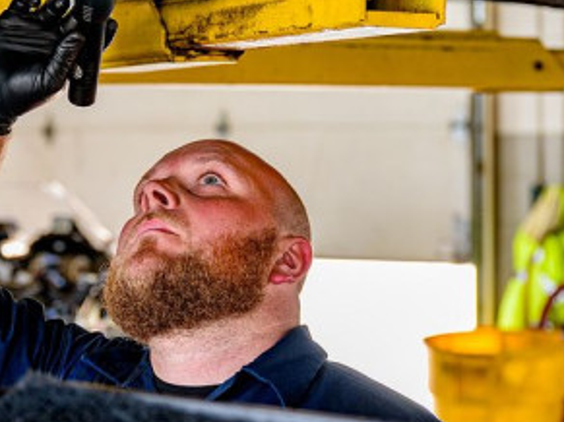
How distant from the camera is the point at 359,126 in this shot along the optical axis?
22.0 ft

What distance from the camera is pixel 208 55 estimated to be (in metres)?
2.36

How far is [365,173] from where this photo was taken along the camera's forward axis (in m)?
6.74

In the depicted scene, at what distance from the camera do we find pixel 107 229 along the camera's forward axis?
729 cm

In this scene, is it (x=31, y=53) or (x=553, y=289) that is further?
(x=553, y=289)

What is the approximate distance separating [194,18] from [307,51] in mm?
710

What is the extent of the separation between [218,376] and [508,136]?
15.4ft

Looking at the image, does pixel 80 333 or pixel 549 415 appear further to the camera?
pixel 549 415

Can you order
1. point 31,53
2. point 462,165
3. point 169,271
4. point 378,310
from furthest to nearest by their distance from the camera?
point 462,165, point 378,310, point 169,271, point 31,53

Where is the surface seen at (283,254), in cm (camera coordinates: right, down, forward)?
(0, 8, 230)

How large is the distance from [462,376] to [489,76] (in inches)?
101

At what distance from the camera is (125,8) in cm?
239

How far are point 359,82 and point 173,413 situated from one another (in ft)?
6.78

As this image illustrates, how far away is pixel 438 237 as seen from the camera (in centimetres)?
662

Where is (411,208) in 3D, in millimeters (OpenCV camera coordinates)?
(702, -16, 6669)

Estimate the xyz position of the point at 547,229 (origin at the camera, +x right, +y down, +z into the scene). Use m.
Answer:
(1.37, 0.09, 6.37)

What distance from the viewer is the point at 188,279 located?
2.15m

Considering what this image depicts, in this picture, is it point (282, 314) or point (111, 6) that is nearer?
point (111, 6)

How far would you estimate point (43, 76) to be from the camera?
1.75 meters

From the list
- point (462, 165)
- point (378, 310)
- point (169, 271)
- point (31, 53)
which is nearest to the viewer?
point (31, 53)

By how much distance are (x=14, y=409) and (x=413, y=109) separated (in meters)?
5.67

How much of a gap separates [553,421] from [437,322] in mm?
718

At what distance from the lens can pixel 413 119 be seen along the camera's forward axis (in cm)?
661
